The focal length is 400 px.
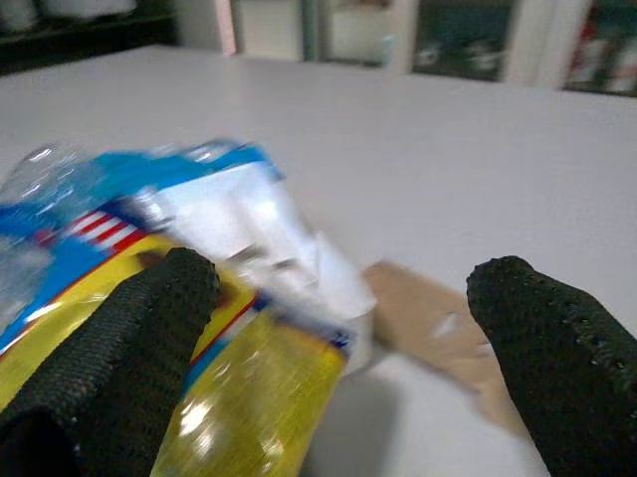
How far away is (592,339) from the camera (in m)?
0.064

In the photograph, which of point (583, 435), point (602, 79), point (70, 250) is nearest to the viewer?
point (583, 435)

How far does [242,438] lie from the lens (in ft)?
0.338

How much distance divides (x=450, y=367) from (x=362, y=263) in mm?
70

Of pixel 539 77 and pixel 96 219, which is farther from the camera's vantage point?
pixel 539 77

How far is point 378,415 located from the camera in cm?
14.0

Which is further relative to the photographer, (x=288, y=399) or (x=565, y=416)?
(x=288, y=399)

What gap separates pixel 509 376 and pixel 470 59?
1020mm

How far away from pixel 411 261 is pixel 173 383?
15.5 cm

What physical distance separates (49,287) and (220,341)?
0.169 ft

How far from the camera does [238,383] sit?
0.111 meters

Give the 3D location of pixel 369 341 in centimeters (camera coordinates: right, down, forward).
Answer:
(2.4, 4.4, 16.8)

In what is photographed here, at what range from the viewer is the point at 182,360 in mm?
80

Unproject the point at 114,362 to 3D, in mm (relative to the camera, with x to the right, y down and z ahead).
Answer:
(-29, 19, 60)

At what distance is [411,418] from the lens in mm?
138

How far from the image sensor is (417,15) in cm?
94.6

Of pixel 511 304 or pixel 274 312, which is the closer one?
pixel 511 304

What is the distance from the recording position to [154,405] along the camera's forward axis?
0.226 feet

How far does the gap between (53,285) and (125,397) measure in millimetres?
74

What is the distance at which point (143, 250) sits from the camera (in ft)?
0.416

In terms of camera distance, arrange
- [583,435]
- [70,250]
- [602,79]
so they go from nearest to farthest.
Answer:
[583,435] → [70,250] → [602,79]

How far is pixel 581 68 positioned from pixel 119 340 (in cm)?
106.8

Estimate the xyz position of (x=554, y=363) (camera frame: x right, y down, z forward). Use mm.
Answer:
(43, 22, 71)
